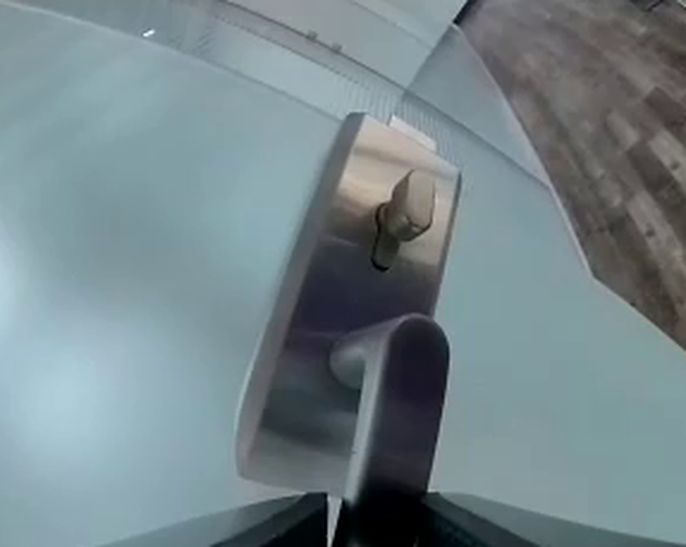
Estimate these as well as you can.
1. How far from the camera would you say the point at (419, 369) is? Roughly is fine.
It's roughly 11 cm from the lens.
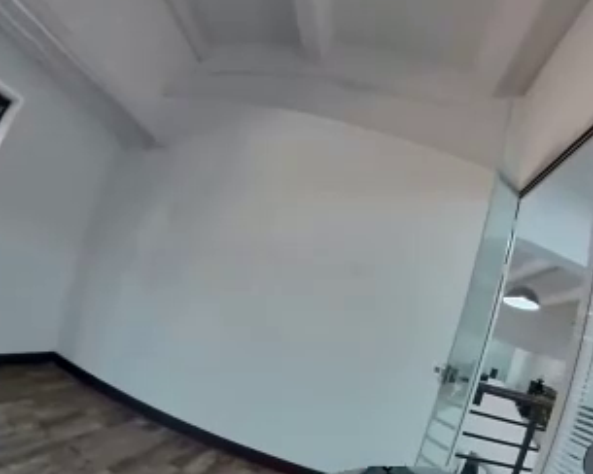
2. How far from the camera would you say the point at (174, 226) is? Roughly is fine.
It's roughly 225 cm from the lens.
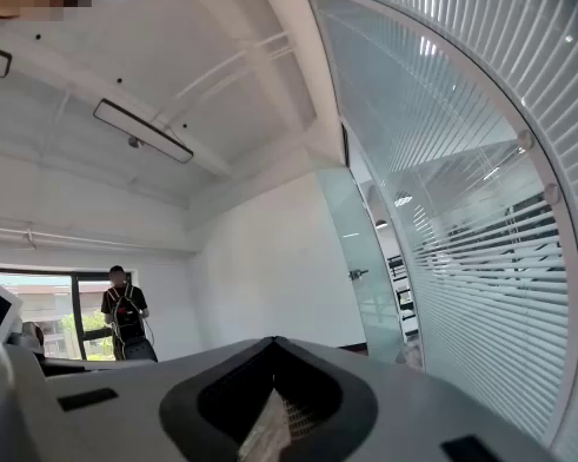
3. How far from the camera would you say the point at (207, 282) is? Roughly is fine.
It's roughly 278 cm from the lens.
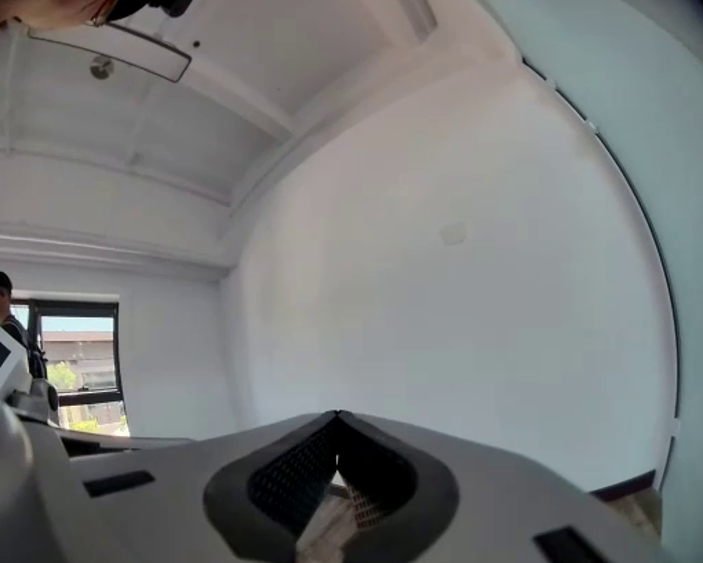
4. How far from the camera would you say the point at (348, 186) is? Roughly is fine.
It's roughly 125 cm from the lens.
